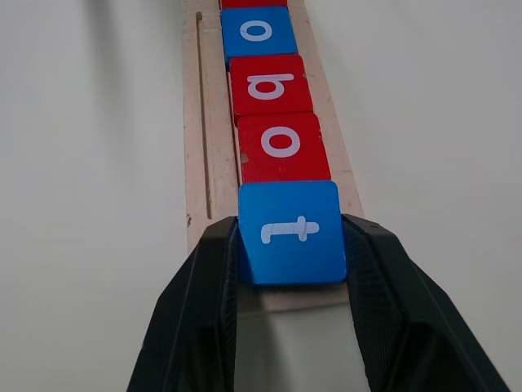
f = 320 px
- Which would a lidar pulse from the camera bounce back from later: the block @ column 290, row 224 or the blue tile @ column 258, row 30?
- The blue tile.
- If this photo were flipped upside down, would the block @ column 290, row 224 appear below the red tile @ column 281, row 147?
- No.
